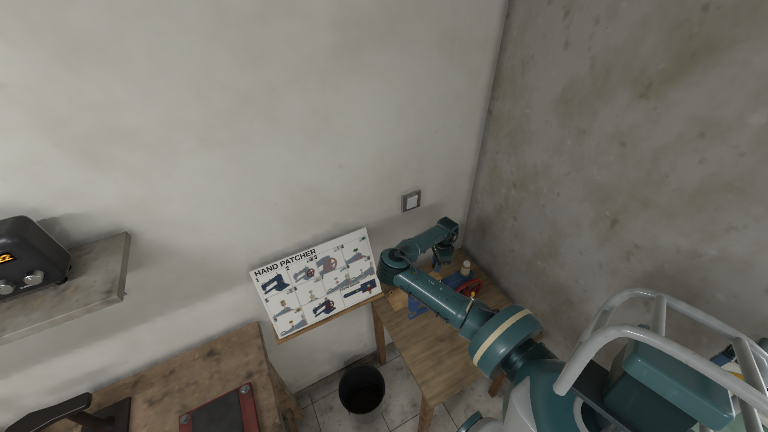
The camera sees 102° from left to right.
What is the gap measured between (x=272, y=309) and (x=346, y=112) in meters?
0.713

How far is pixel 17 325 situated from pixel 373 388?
1605mm

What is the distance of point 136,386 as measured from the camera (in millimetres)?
1060

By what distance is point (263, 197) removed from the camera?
92.6 cm

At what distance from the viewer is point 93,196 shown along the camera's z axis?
71.9cm

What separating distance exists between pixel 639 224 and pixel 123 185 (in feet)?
4.177

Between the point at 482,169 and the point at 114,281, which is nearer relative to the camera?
the point at 114,281

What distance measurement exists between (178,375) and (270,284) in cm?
46.0

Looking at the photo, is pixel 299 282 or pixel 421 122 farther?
pixel 299 282

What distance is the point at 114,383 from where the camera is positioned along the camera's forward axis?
42.13 inches

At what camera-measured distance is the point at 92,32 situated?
56.3 cm

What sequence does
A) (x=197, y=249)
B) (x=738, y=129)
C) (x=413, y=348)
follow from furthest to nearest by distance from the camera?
(x=413, y=348) > (x=197, y=249) > (x=738, y=129)

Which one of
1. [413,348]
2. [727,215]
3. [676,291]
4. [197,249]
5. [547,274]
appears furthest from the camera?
[413,348]

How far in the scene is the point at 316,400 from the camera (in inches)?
70.95

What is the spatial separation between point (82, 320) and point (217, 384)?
43.6 centimetres

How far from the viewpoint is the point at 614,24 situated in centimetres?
69.8

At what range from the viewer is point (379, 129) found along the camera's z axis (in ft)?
3.190

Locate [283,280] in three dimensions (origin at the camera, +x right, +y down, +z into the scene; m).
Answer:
(-0.347, 0.223, 1.074)

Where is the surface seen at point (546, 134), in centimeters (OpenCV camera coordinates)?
(49.6, -24.9, 95.1)

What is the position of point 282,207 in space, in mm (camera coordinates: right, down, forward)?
(-319, -27, 978)

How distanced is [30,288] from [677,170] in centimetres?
139.8

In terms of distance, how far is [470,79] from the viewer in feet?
3.347

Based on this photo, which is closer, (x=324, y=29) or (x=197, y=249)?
(x=324, y=29)
